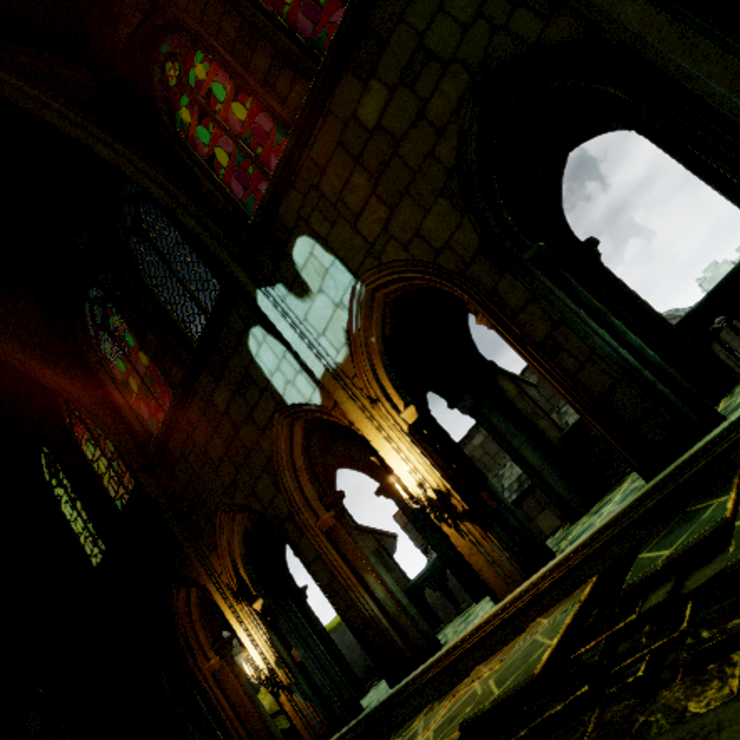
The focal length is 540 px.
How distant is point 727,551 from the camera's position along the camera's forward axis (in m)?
3.49

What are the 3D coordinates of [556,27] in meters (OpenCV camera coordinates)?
(2.04, -3.73, 5.62)

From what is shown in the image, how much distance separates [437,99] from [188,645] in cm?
1289

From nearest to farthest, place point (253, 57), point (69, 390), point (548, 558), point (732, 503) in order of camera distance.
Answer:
point (732, 503), point (548, 558), point (253, 57), point (69, 390)

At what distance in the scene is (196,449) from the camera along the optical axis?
11456 millimetres

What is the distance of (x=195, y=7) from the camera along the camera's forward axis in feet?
30.3

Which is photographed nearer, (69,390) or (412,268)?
(412,268)

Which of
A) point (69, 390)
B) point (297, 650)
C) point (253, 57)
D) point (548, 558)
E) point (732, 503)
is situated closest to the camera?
point (732, 503)

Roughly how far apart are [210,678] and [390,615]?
634cm

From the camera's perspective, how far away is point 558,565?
5759mm

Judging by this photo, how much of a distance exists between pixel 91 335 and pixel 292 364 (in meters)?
7.36

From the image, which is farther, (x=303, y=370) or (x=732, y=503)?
(x=303, y=370)

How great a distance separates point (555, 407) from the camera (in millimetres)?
20100

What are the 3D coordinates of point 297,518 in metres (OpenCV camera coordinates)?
(-1.25, 2.65, 9.82)

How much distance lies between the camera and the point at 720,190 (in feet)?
17.3

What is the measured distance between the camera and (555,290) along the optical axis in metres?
6.16

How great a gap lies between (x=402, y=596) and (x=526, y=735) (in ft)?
19.1

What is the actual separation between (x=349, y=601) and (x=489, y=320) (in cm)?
552

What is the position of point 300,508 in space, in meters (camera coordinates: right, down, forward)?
(-1.19, 2.46, 9.79)

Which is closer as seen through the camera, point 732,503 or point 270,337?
point 732,503

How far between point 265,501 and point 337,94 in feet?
23.0

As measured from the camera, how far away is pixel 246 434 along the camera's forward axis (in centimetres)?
1029

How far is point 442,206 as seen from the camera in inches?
271
